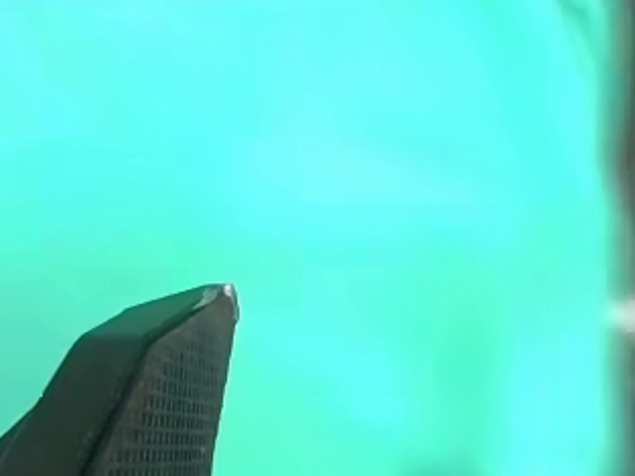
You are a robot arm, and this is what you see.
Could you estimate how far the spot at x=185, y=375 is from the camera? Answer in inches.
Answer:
approx. 3.5 inches
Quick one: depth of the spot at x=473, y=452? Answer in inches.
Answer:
approx. 5.7 inches
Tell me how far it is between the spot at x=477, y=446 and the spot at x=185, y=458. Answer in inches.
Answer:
approx. 2.9 inches
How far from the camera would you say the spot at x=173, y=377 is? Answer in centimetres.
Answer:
approx. 8.5 centimetres
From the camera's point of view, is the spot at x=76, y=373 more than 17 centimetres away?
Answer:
no
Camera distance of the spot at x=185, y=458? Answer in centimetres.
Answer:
approx. 8.8 centimetres
